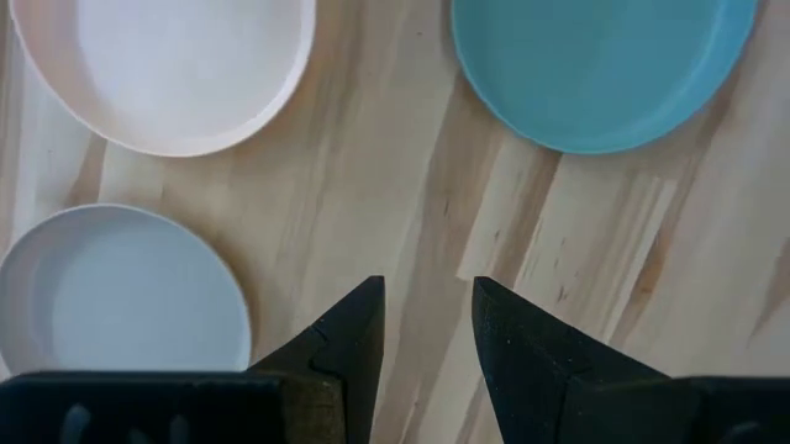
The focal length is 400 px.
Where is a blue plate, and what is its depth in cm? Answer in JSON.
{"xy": [594, 72], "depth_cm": 26.9}
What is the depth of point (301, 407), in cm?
3.7
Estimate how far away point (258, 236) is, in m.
0.29
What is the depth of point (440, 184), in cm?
28.6
